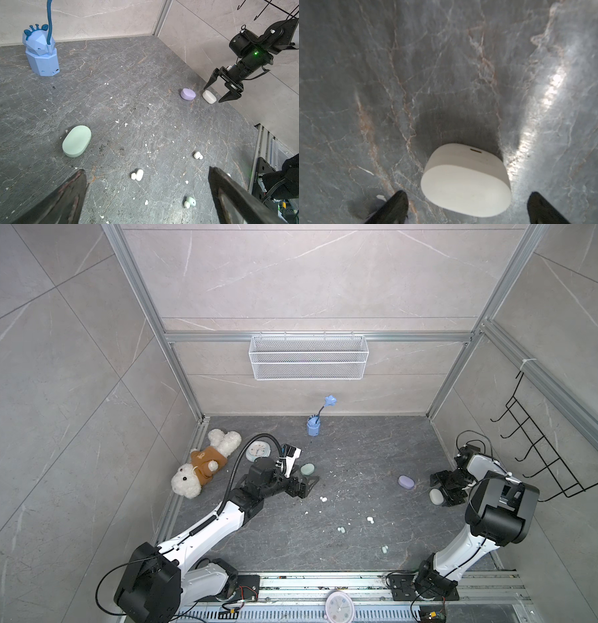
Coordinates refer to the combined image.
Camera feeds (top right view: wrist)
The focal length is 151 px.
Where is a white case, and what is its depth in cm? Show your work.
Pixel: (465, 182)
Edges: (425, 167), (511, 193)
Apparent size = sqrt((511 - 425)**2 + (193 - 167)**2) = 90 px
Real size ~ 5.5 cm
Depth = focal length * real size / apparent size = 151 * 5.5 / 90 = 9.2 cm
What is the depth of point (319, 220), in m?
0.17
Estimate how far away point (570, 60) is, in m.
0.08
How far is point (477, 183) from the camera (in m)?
0.09
